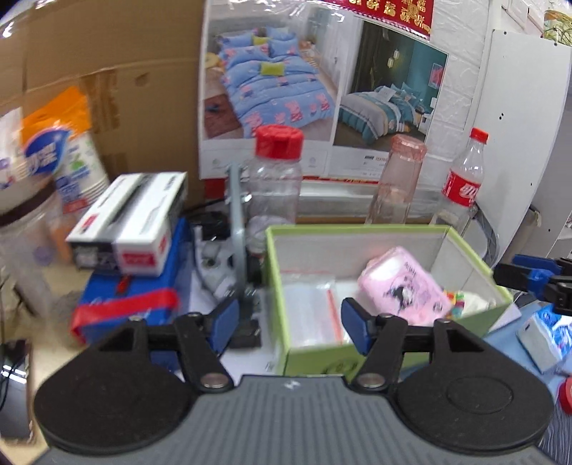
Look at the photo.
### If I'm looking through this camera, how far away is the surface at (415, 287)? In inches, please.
10.8 inches

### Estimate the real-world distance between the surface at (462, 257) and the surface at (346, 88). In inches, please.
11.6 inches

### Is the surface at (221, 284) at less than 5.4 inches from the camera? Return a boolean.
false

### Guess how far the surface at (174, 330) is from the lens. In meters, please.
0.086 meters

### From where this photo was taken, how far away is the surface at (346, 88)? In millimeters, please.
345 millimeters

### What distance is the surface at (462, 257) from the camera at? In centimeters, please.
31.5 centimeters

